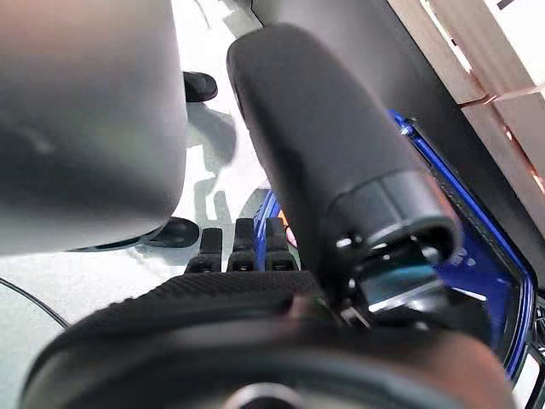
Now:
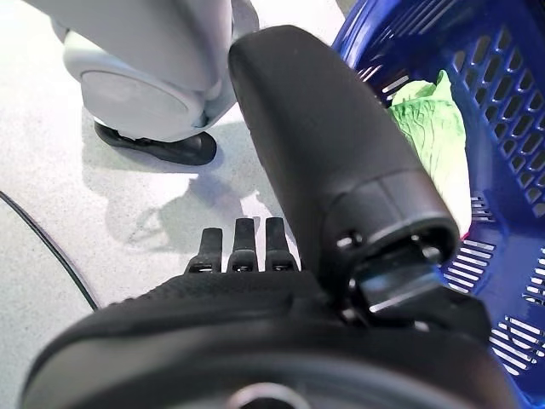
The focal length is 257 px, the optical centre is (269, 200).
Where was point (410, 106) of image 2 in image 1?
hidden
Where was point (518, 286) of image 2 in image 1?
hidden
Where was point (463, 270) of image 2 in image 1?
hidden
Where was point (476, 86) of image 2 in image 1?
hidden
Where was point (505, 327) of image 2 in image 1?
hidden
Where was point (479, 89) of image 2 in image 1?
hidden
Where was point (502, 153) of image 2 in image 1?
hidden
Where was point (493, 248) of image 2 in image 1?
hidden
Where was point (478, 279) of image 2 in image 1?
hidden
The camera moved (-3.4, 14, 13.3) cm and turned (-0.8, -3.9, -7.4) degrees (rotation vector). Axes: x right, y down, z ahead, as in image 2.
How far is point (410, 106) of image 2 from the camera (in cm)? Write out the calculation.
In image 1: hidden, so can't triangulate
Depth ~ 32.2 cm
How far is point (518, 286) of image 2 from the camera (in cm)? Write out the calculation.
In image 1: hidden, so can't triangulate
Depth ~ 35.6 cm
